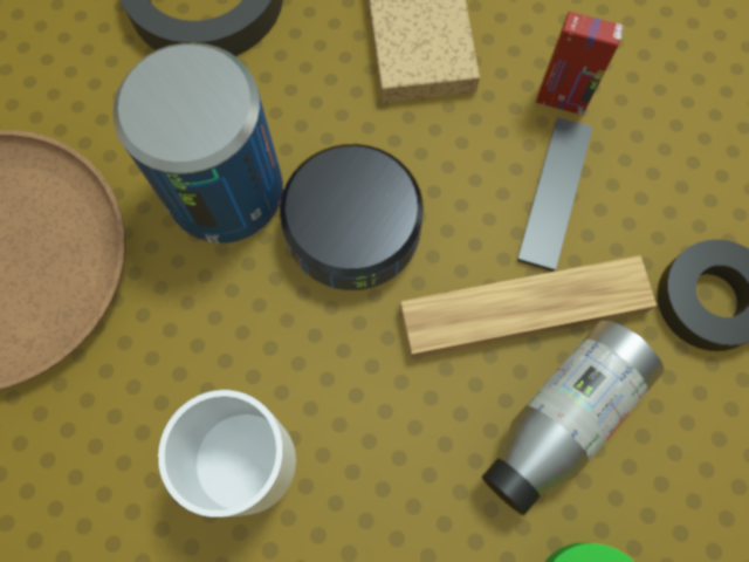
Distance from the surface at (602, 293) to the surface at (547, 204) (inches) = 2.6
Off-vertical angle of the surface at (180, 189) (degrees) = 0
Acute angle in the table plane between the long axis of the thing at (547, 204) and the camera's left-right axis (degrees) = 72
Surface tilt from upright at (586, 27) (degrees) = 90
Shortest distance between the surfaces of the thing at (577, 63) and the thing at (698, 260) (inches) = 4.3
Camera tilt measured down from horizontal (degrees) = 73
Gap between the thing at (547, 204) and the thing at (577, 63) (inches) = 0.4
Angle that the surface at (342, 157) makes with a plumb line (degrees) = 90
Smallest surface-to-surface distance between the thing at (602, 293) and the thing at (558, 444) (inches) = 0.2
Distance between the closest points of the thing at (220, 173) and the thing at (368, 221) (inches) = 0.2
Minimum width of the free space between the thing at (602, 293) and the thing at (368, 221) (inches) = 0.7
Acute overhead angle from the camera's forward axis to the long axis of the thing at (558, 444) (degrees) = 44
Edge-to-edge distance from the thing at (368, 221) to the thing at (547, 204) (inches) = 2.4
